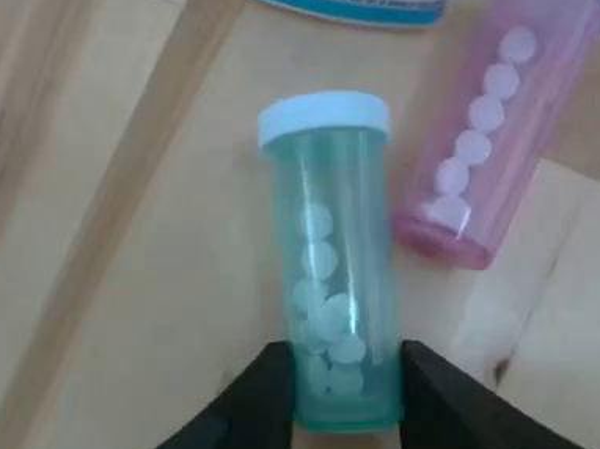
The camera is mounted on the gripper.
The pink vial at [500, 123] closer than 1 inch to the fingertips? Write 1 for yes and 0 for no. 0
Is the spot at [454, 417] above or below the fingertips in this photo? below
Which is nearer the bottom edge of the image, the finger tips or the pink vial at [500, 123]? the finger tips
